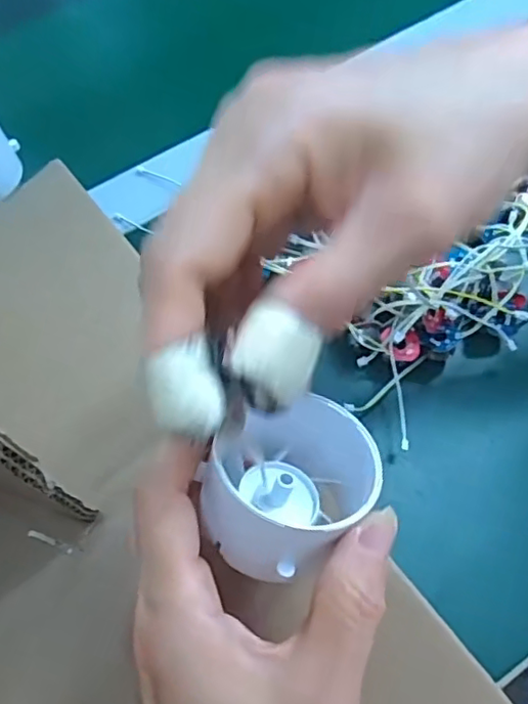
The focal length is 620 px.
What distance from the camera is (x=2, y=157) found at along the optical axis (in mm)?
356

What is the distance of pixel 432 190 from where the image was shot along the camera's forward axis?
0.142 m

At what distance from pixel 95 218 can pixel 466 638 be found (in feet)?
0.836

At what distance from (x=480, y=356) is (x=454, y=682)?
18.3cm

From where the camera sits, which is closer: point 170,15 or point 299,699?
point 299,699

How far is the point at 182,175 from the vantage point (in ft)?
1.245

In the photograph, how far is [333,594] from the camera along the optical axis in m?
0.159

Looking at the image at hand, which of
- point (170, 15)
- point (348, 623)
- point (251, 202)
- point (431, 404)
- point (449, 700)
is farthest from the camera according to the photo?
point (170, 15)

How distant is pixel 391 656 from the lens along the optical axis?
211 mm

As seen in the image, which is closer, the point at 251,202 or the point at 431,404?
the point at 251,202

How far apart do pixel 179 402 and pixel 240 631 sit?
0.222 ft

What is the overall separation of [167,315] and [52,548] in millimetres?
154

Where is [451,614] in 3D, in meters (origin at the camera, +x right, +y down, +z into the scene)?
(0.085, 0.121, 0.283)

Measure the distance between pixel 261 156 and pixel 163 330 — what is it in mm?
41

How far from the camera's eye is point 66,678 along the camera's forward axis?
223 millimetres

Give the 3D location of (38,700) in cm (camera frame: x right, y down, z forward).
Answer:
(-8.9, 13.7, 22.4)

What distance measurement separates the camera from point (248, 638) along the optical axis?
157mm

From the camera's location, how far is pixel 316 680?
0.496 feet

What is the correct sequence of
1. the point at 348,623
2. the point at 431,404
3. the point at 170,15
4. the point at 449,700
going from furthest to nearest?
the point at 170,15 → the point at 431,404 → the point at 449,700 → the point at 348,623

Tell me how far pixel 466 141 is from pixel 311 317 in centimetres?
5.1

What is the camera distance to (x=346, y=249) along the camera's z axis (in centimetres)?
14.0

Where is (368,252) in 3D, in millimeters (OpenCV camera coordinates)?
(22, -21, 140)

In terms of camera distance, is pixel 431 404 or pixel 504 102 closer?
pixel 504 102
